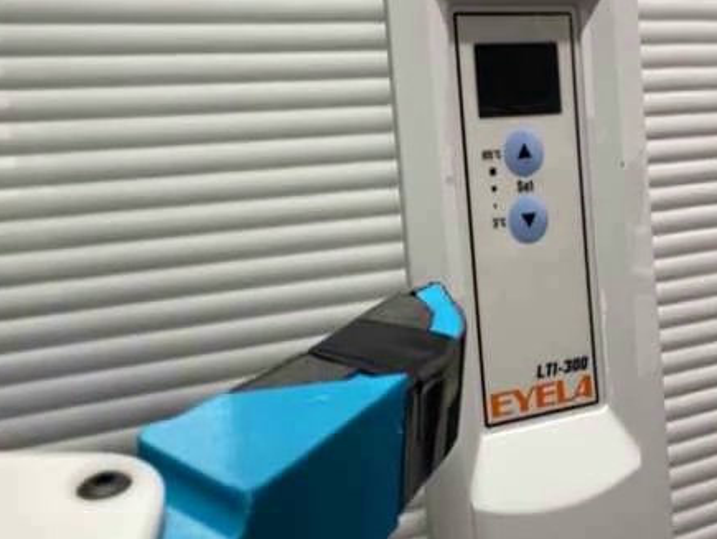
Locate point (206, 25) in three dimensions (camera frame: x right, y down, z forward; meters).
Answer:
(-0.039, -0.063, 0.186)

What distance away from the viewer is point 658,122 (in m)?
0.236

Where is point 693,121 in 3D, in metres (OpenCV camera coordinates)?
(0.107, -0.048, 0.241)

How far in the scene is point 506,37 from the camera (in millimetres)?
216

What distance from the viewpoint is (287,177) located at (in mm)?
196

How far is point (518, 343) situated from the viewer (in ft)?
0.740

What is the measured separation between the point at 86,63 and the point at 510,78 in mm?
119

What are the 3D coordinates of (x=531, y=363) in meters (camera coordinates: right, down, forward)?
(0.052, 0.028, 0.228)

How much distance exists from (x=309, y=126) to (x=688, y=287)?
0.446 feet

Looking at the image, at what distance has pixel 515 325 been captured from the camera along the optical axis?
0.225 metres

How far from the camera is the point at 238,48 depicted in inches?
7.44

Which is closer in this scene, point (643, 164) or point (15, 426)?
point (15, 426)

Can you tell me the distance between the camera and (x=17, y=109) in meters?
0.173

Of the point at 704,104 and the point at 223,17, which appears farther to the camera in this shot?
the point at 704,104

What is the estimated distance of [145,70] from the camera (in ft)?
0.595

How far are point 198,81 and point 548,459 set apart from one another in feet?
0.491

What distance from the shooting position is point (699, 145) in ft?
0.796

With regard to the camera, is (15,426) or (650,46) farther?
(650,46)

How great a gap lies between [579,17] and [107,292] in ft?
0.520

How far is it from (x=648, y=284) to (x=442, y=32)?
4.08 inches

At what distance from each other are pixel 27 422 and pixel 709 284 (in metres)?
0.208
